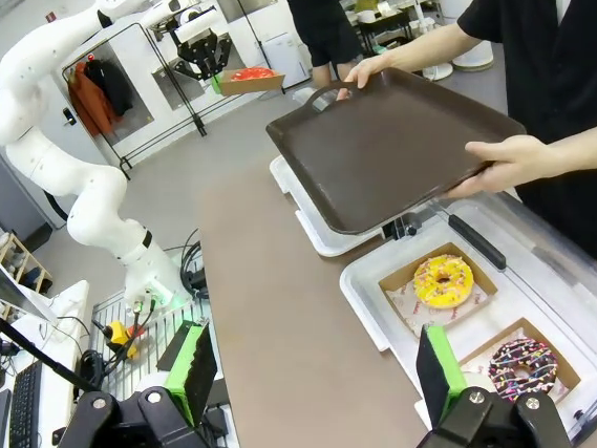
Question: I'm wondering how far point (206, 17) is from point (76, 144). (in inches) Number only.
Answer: 145.4

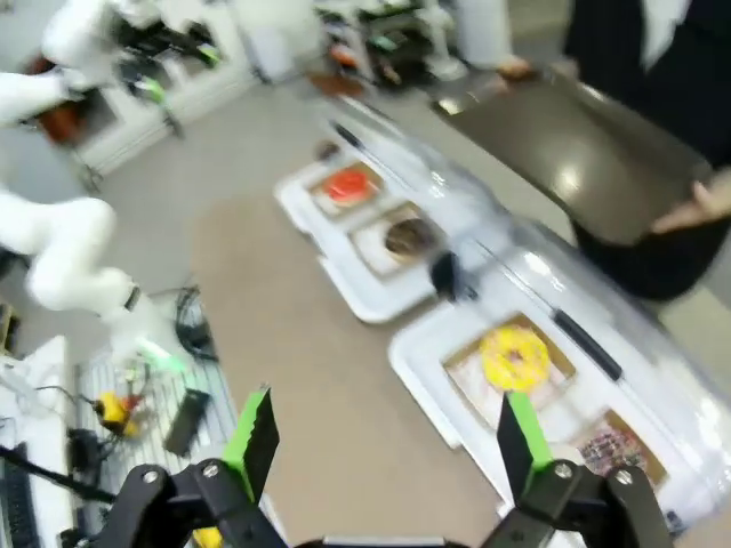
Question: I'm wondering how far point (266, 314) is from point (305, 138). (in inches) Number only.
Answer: 89.2

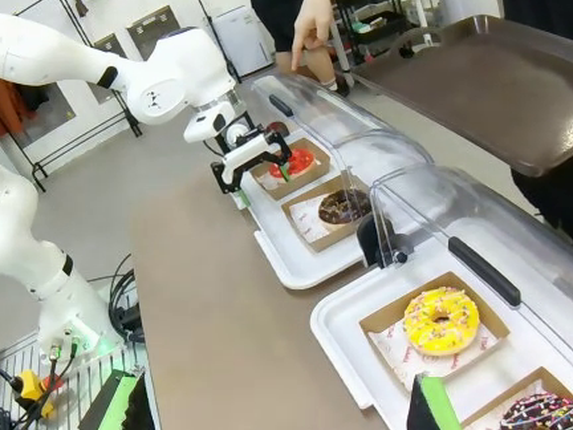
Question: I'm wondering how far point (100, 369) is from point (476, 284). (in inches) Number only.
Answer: 30.2

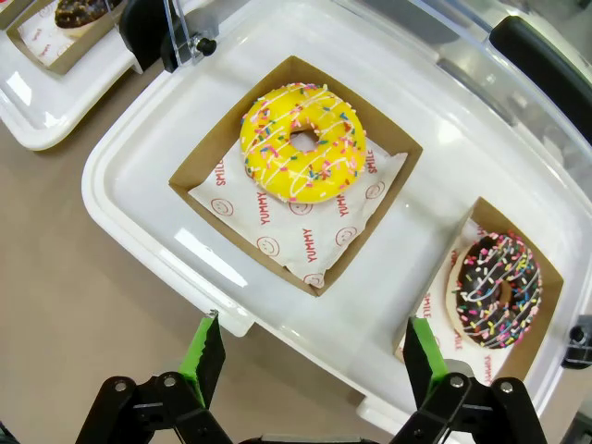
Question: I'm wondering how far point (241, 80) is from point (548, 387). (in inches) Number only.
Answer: 15.9

